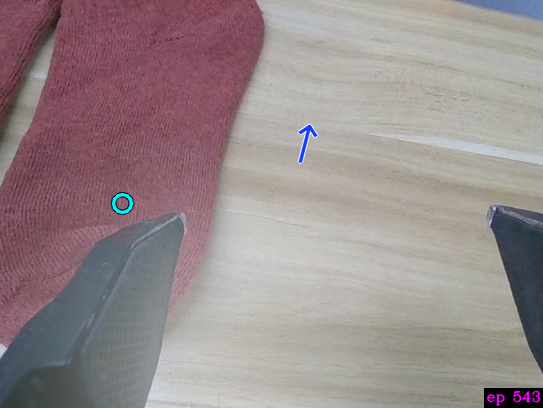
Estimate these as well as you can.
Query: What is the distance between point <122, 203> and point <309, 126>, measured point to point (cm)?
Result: 8.1 centimetres
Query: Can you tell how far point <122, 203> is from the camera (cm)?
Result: 16.7 centimetres
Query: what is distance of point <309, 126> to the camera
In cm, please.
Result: 18.8 centimetres
